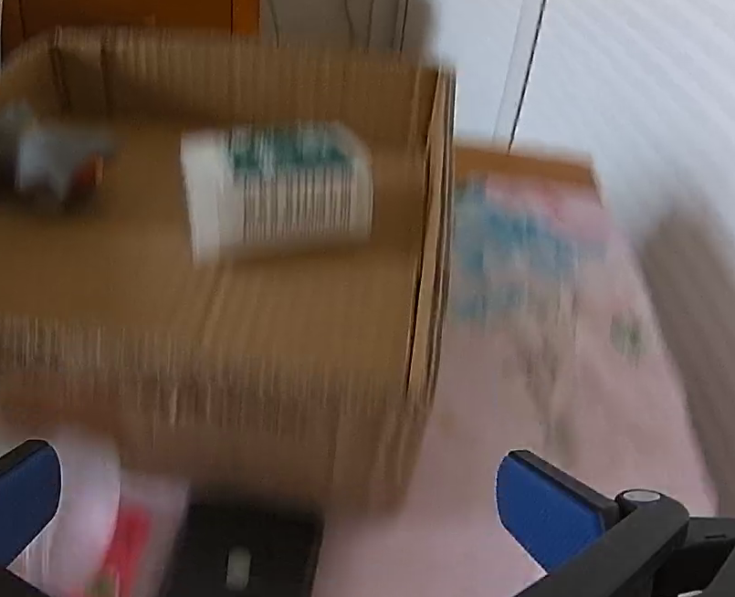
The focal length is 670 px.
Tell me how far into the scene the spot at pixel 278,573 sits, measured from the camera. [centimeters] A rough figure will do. 22cm.
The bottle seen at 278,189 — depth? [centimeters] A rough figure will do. 29cm.
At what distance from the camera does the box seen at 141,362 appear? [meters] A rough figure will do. 0.19m.
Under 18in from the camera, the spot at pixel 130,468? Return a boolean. True
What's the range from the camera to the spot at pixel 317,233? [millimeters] 309mm.
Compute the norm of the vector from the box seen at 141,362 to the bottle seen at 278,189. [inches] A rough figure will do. 5in.
